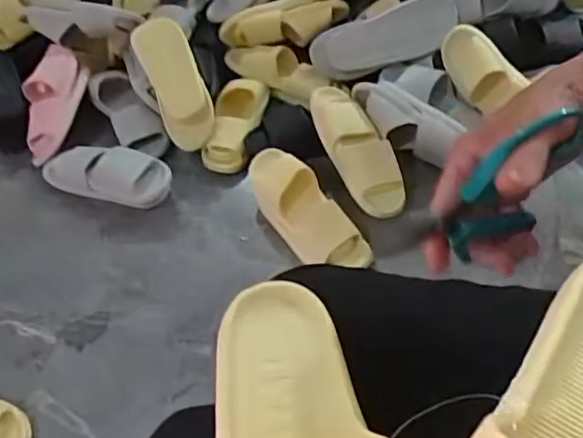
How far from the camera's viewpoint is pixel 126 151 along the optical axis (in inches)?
44.85

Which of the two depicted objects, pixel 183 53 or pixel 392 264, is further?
pixel 183 53

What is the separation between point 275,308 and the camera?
399 mm

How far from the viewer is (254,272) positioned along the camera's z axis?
3.342 ft

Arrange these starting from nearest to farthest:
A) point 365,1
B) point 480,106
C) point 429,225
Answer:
1. point 429,225
2. point 480,106
3. point 365,1

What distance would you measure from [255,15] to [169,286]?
643 millimetres

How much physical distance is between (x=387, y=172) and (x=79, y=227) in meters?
0.621

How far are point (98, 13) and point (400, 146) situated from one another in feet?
2.430

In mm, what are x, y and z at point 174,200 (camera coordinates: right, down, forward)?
(-237, -37, 1146)

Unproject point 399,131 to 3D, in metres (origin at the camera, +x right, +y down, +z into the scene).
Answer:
(0.208, -0.169, 1.090)

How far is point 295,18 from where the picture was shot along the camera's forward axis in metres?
1.266

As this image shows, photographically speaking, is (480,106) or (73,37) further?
(73,37)

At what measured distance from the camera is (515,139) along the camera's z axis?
30.6cm

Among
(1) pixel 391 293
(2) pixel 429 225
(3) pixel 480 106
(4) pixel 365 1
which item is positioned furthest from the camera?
(4) pixel 365 1

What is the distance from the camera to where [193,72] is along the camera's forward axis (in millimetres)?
1233

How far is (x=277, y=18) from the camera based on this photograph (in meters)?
1.268

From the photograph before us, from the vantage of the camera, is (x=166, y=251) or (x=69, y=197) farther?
(x=69, y=197)

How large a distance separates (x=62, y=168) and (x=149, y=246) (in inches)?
11.65

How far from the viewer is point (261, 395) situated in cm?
36.5

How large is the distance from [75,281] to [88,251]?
0.229 ft

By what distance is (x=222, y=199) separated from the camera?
112.4 cm

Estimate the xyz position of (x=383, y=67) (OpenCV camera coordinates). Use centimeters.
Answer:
(19.9, -32.7, 121.8)

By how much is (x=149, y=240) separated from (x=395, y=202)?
1.507 feet
